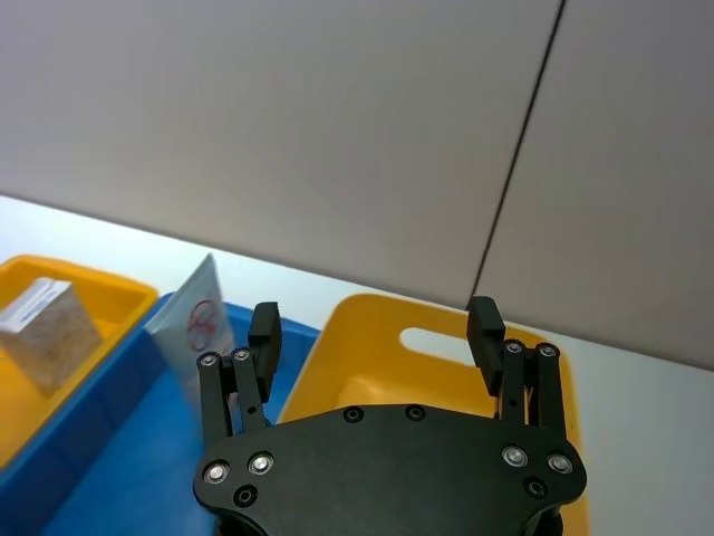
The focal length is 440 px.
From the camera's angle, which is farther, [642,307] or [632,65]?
[642,307]

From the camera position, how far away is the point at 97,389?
358 millimetres

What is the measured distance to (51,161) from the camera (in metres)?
0.585

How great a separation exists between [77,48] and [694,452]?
75.1 centimetres

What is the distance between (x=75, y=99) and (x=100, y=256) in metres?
0.193

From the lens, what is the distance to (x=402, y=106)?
40.9 cm

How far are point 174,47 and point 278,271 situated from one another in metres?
0.277

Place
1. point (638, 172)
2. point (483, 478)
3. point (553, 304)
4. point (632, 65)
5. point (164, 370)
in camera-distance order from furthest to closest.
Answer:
point (553, 304) → point (164, 370) → point (638, 172) → point (632, 65) → point (483, 478)

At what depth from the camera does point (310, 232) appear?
1.784 feet

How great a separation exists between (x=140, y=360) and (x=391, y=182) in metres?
0.301

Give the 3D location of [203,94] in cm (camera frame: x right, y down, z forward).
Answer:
(-16.3, -18.1, 45.8)

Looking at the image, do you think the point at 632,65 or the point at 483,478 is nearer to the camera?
the point at 483,478

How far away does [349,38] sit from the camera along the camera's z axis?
38.3 centimetres

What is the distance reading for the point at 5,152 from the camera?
0.598 metres

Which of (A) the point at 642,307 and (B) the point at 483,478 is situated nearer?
(B) the point at 483,478

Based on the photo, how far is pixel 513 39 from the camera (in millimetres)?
349

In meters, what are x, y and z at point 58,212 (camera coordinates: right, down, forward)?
(-0.433, -0.077, 0.626)

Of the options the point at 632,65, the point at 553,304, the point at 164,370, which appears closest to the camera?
the point at 632,65

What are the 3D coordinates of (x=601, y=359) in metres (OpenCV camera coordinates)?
(0.278, 0.106, 0.498)

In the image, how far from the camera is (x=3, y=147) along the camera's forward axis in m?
0.592

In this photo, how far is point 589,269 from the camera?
0.467 m

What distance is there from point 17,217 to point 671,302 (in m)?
0.834

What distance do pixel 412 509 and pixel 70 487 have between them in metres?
0.373
